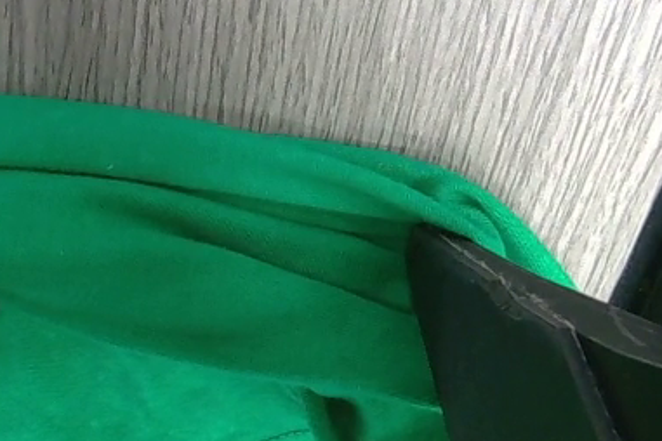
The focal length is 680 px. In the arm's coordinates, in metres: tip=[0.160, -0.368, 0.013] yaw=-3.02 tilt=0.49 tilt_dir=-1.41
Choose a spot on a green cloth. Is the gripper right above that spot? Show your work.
Green cloth: at (205, 391)
Going straight down, the gripper lands at: (217, 234)
Error right in the picture ≈ -0.003 m
Error up in the picture ≈ -0.039 m
Picture right, in the arm's axes = (cos(yaw), sin(yaw)) = (cos(-3.02), sin(-3.02)) = (-0.993, -0.121)
Picture up, in the arm's axes = (-sin(yaw), cos(yaw)) = (0.121, -0.993)
Move = error right × picture right + error up × picture up = -0.003 × (-0.993, -0.121) + (-0.039) × (0.121, -0.993) = (-0.002, 0.039) m
New position = tip + move = (0.160, -0.368) + (-0.002, 0.039) = (0.158, -0.329) m
Distance to move = √((-0.002)² + 0.039²) = 0.039 m
Lined up (within 0.02 m)? 0.039 ≥ 0.02, so no
